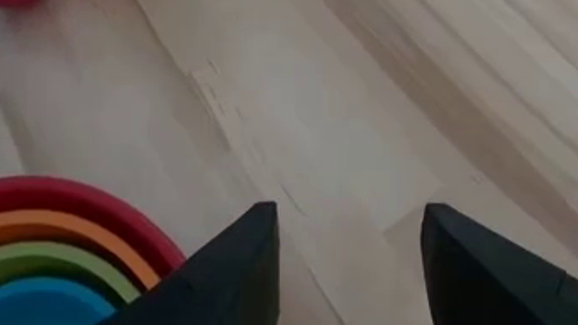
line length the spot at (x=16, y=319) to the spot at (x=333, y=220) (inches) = 7.1
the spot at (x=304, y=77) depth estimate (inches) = 14.7
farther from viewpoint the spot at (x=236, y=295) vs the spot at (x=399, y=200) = spot at (x=399, y=200)
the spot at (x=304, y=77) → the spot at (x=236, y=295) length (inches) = 12.3
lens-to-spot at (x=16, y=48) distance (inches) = 18.0
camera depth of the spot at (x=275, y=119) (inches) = 14.5
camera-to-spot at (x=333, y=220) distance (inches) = 13.2
